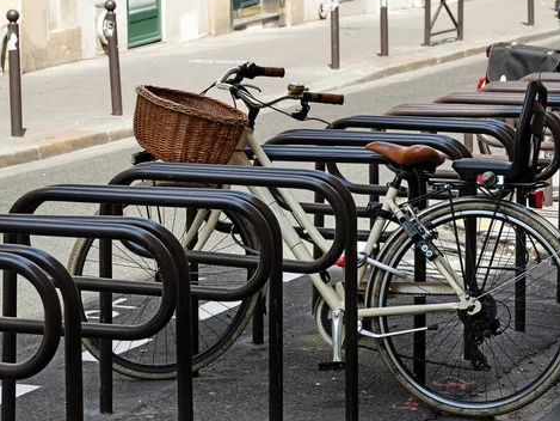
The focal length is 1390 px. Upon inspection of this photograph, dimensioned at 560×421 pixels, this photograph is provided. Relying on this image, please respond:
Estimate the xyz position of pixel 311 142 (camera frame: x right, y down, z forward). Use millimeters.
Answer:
(133, -288, 5916)

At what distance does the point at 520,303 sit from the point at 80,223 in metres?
2.70

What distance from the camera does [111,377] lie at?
17.3ft

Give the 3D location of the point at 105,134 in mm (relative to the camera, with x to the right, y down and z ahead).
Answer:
(-1597, -695, 12699)

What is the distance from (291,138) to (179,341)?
193 centimetres

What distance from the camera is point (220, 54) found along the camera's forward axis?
739 inches

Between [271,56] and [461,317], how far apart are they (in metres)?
13.4

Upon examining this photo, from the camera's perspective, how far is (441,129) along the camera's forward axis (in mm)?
6081

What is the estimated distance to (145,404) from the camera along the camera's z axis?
543 cm

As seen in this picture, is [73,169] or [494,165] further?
[73,169]

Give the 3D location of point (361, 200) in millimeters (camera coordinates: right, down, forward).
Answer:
(549, -69, 9368)

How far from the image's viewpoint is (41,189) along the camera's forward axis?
4731mm

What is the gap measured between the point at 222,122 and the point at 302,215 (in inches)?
19.6

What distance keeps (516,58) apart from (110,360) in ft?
16.5

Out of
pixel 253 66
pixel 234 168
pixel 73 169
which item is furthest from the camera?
pixel 73 169

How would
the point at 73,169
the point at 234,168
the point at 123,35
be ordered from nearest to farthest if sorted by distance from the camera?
the point at 234,168 < the point at 73,169 < the point at 123,35

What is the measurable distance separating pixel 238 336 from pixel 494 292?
112 centimetres

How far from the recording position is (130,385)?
18.7 ft

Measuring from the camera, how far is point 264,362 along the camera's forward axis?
5.97 m

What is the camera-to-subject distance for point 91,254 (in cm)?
614

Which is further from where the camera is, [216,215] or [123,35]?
[123,35]

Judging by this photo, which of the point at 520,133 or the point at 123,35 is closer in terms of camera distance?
the point at 520,133

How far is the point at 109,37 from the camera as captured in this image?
13.4 m
